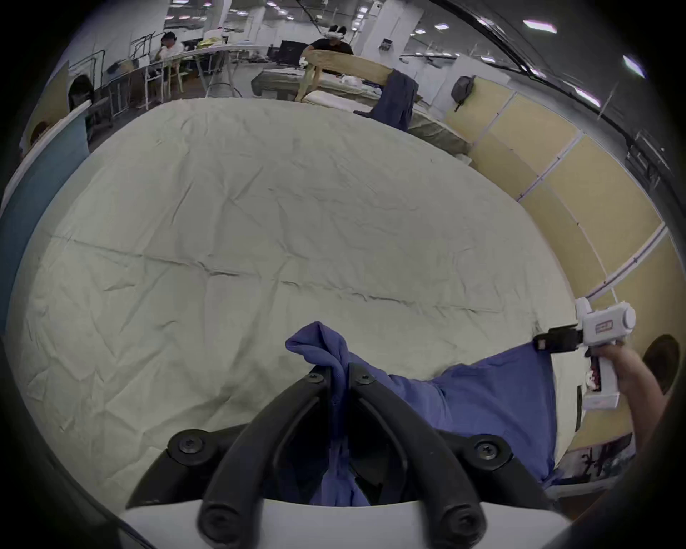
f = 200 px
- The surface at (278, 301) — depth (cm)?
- Roughly 18.8 cm.
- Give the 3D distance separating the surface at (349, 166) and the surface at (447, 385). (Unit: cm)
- Roughly 38.3 cm.
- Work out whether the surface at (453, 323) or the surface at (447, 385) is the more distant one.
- The surface at (453, 323).
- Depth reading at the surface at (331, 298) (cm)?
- Roughly 20.6 cm.
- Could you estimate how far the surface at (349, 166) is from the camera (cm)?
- Roughly 35.5 cm.
